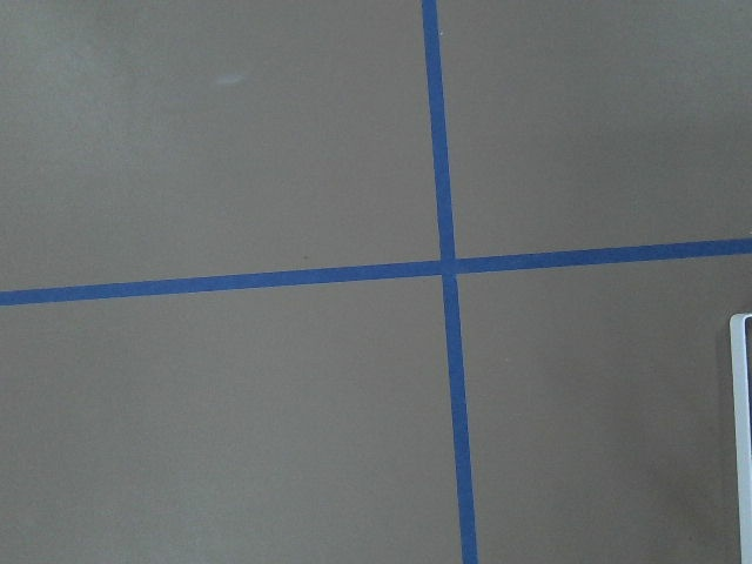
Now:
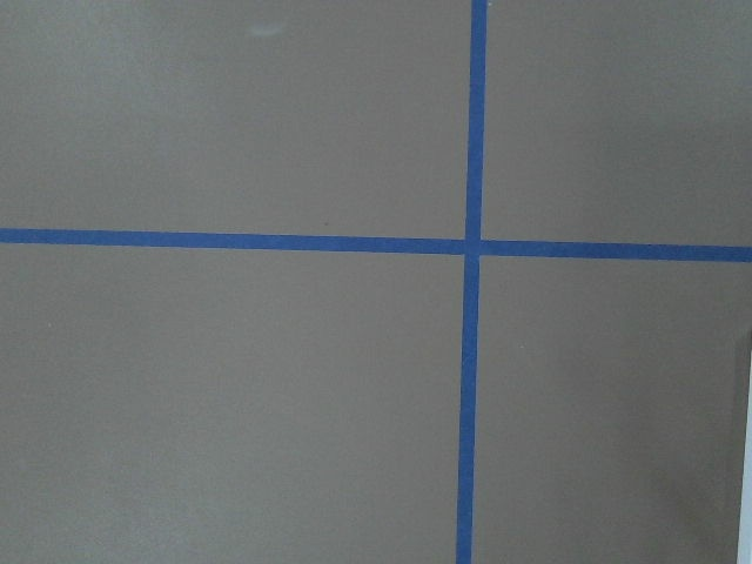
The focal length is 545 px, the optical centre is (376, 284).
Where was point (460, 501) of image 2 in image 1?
[462, 517]
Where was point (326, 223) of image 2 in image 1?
[305, 258]
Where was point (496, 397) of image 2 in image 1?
[487, 411]
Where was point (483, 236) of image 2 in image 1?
[458, 255]
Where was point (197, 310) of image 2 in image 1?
[188, 354]
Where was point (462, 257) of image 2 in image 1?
[440, 278]
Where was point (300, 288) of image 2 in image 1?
[286, 323]
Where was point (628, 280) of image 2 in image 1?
[602, 284]
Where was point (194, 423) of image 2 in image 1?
[195, 465]
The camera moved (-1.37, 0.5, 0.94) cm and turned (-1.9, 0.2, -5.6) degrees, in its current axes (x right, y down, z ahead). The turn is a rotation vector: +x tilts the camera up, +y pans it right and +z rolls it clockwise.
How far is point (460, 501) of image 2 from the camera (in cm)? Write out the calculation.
Match in image 1: (462, 517)
Lens distortion: small
Corrected for the turn = (462, 517) rotated by (1.9, -0.2, 5.6) degrees = (437, 503)
Disparity in x = 437 - 460 = -23 px
Pixels from centre = 437 - 376 = 61 px
Depth = (focal length * move right - pixels from centre * move ahead) / disparity = (545 * (-1.37) - 61 * 0.94) / (-23) = (-746.65 - 57.34) / (-23) = -803.99 / (-23) = 35.0 cm
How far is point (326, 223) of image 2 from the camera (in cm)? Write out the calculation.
Match in image 1: (305, 258)
Lens distortion: small
Corrected for the turn = (305, 258) rotated by (1.9, -0.2, 5.6) degrees = (307, 233)
Disparity in x = 307 - 326 = -19 px
Pixels from centre = 307 - 376 = -69 px
Depth = (focal length * move right - pixels from centre * move ahead) / disparity = (545 * (-1.37) - (-69) * 0.94) / (-19) = (-746.65 - (-64.86)) / (-19) = -681.79 / (-19) = 35.9 cm
